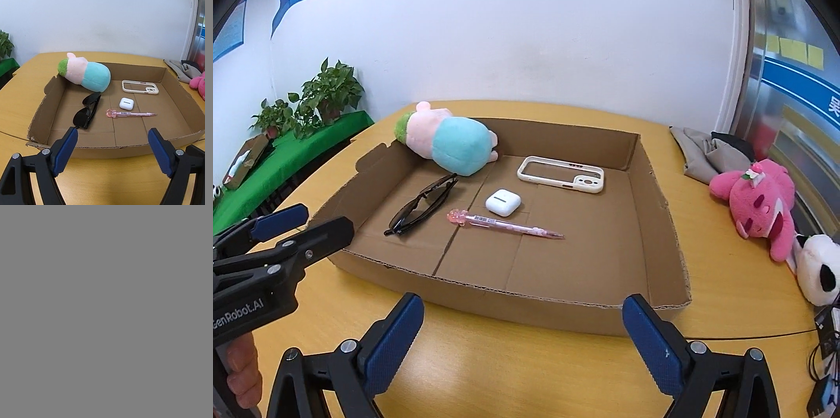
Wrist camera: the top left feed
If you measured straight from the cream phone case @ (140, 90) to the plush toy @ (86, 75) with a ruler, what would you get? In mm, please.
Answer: Looks like 213 millimetres.
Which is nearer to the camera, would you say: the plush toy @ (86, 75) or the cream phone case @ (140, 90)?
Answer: The plush toy is the nearer one.
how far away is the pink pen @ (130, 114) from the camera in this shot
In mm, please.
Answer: Roughly 324 millimetres from the viewpoint.
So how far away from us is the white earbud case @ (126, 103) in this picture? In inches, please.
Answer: Roughly 14 inches.
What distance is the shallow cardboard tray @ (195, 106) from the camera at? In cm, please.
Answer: Around 28 centimetres.
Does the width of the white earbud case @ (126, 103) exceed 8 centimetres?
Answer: No.
